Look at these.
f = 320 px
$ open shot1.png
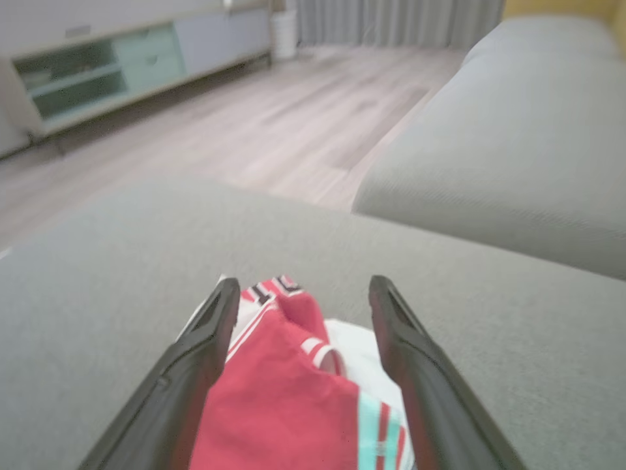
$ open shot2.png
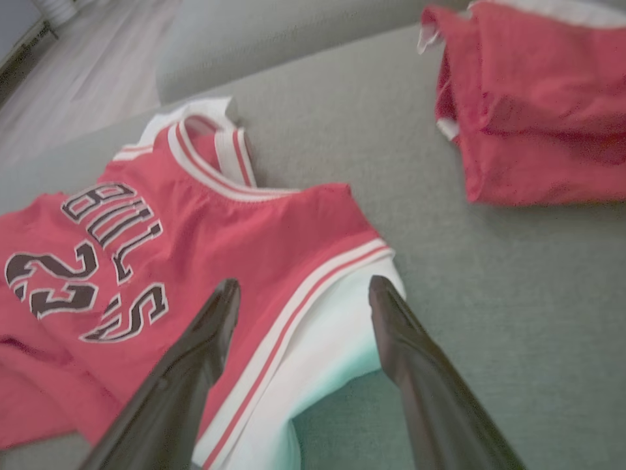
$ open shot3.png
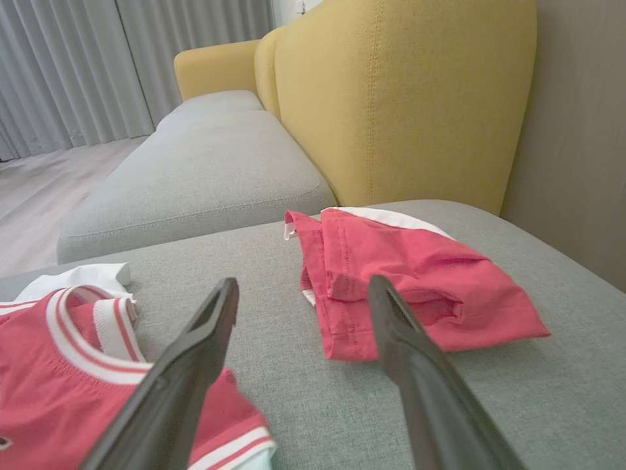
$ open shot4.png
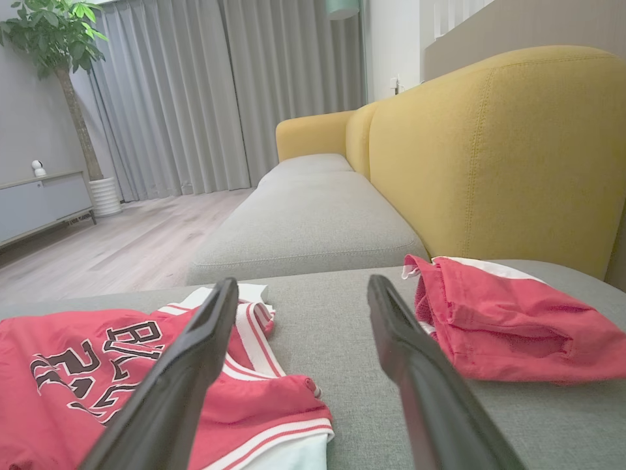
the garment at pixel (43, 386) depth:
25.8 cm
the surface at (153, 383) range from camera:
6.6 cm
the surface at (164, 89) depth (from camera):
358.1 cm
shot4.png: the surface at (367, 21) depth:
311.5 cm
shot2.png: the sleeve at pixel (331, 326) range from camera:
17.1 cm
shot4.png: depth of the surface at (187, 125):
371.0 cm
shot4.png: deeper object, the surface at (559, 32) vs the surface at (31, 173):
the surface at (31, 173)
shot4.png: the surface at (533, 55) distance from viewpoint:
54.9 cm
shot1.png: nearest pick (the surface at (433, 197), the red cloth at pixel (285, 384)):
the red cloth at pixel (285, 384)
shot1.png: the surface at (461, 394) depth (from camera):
6.5 cm
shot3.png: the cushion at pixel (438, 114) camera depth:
53.1 cm
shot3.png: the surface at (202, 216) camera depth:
60.0 cm
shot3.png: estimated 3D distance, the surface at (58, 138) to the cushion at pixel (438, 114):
400.8 cm
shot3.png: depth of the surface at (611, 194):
48.3 cm
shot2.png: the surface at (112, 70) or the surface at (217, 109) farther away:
the surface at (112, 70)
